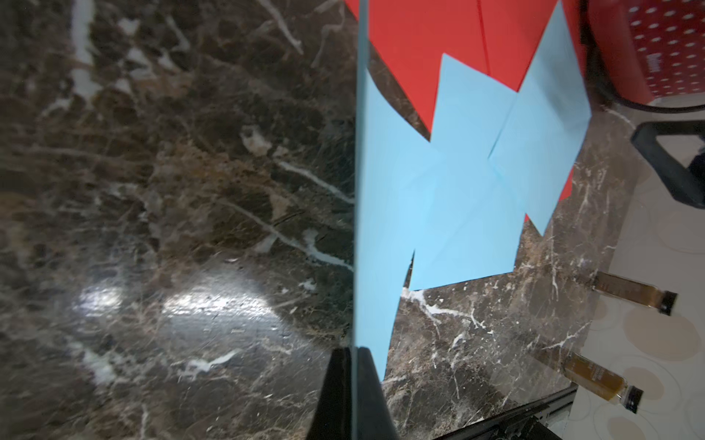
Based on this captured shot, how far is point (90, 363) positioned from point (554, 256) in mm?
522

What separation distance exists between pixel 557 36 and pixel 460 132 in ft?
0.625

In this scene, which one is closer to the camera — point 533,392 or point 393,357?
point 393,357

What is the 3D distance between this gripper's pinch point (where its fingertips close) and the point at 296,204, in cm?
9.0

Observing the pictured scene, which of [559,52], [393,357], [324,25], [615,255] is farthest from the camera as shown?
[615,255]

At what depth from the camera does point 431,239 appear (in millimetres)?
227

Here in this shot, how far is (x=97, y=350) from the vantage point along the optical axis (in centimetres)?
11.6

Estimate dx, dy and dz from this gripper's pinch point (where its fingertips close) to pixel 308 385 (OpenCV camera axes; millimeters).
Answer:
(-31, 64, 87)

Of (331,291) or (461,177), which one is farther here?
(461,177)

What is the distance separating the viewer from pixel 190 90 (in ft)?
0.385

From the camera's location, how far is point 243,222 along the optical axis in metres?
0.140

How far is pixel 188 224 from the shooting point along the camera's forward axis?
0.126m

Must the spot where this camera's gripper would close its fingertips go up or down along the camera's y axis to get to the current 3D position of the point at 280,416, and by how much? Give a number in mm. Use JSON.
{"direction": "down", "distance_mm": 80}

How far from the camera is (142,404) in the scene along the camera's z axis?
0.423ft

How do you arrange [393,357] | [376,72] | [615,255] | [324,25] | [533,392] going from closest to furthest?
[324,25] → [376,72] → [393,357] → [533,392] → [615,255]

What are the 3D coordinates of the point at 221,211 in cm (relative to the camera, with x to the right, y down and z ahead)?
(-6.9, -0.4, 13.3)

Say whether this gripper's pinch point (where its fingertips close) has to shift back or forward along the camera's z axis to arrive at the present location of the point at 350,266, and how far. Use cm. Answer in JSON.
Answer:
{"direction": "forward", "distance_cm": 8.8}

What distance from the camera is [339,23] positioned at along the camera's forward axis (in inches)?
5.84

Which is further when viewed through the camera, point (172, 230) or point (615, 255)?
point (615, 255)

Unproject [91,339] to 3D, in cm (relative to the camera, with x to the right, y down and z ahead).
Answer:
(-11.9, 5.2, 11.4)

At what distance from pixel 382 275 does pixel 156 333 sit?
0.148m

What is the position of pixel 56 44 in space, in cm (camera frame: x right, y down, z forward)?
(-11.2, -6.3, 9.4)

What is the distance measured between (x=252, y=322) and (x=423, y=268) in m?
0.150

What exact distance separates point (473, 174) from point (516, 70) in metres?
0.111

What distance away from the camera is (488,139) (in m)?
0.244

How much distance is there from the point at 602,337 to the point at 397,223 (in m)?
0.749

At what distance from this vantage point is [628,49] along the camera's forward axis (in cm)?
30.8
